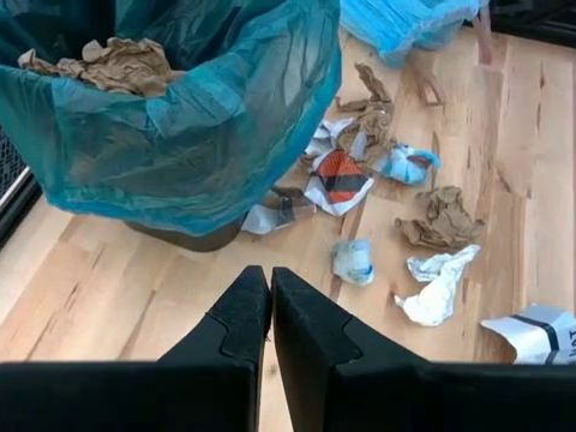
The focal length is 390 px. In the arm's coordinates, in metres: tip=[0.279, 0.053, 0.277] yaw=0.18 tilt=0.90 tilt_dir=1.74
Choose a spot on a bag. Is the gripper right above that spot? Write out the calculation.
Bag: pixel (167, 162)
Where the gripper would land: (248, 406)
Offset right in the image ≈ -0.048 m
Offset up in the image ≈ 0.102 m
Image right, in the arm's axes = (cos(yaw), sin(yaw)) = (cos(0.18), sin(0.18)) = (0.984, 0.179)
Image up, in the arm's axes = (-sin(yaw), cos(yaw)) = (-0.179, 0.984)
Move = offset right × image right + offset up × image up = -0.048 × (0.984, 0.179) + 0.102 × (-0.179, 0.984) = (-0.065, 0.092) m
New position = tip + move = (0.279, 0.053) + (-0.065, 0.092) = (0.214, 0.145) m
Length of the move = √((-0.065)² + 0.092²) = 0.113 m
Lined up (within 0.02 m)? 0.113 ≥ 0.02, so no
